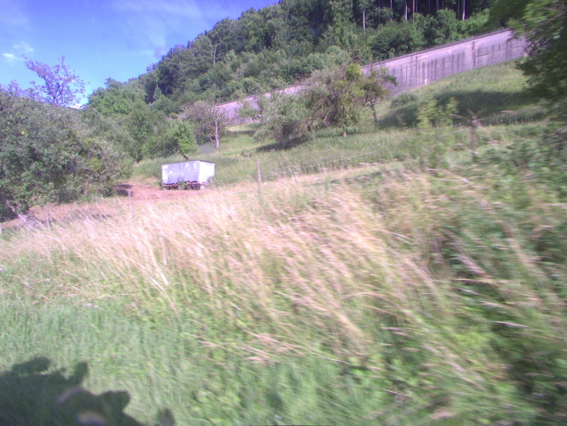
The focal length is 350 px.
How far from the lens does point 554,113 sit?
16.3ft

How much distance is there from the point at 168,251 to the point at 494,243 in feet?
15.2

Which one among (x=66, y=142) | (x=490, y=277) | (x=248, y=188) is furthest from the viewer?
(x=248, y=188)

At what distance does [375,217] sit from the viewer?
4874mm

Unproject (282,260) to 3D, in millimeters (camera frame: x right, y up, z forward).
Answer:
(-5, -585, 4437)

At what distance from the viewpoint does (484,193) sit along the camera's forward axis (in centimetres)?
443

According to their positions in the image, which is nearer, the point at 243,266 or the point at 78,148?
the point at 243,266

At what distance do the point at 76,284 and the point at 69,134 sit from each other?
1223 cm

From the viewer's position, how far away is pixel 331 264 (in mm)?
4164

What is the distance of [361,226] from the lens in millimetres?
4826

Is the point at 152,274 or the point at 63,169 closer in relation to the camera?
the point at 152,274

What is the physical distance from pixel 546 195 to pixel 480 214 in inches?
40.8

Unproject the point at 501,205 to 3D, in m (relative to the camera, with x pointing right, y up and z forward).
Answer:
(2.35, 0.08, 3.70)

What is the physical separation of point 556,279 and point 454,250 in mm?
900

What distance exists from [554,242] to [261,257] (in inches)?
114

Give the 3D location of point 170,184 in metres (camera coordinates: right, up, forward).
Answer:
(-10.78, 2.64, 33.61)

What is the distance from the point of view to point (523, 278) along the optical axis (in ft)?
9.06

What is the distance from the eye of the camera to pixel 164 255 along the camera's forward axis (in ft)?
19.0

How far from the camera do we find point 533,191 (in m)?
4.19

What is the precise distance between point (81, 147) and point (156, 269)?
544 inches

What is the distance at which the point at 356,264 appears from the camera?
4.19 m

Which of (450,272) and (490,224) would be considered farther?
(450,272)

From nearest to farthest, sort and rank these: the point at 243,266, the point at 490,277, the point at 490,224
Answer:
the point at 490,277 < the point at 490,224 < the point at 243,266
